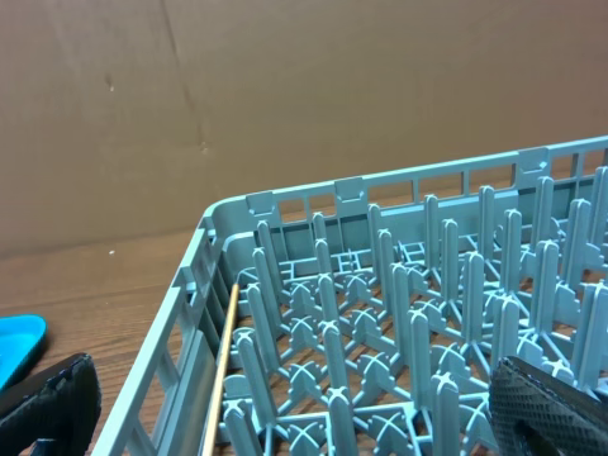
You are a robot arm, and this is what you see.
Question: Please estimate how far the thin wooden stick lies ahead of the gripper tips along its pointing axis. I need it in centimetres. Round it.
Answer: roughly 15 centimeters

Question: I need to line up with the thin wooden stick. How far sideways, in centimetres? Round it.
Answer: 6 centimeters left

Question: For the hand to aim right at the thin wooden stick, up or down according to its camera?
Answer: down

